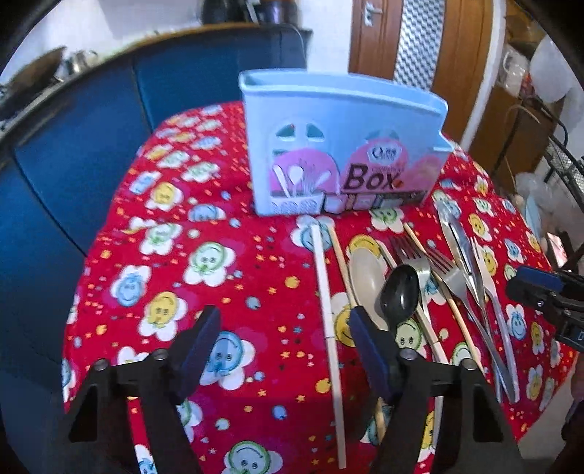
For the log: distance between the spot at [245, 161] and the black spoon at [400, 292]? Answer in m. 0.208 meters
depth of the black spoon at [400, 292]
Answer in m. 0.132 meters
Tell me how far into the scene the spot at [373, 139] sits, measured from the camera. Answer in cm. 13.5 centimeters
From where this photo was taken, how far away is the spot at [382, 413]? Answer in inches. 4.0 inches
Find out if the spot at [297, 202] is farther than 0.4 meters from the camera nope
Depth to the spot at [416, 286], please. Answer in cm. 13.4 centimeters
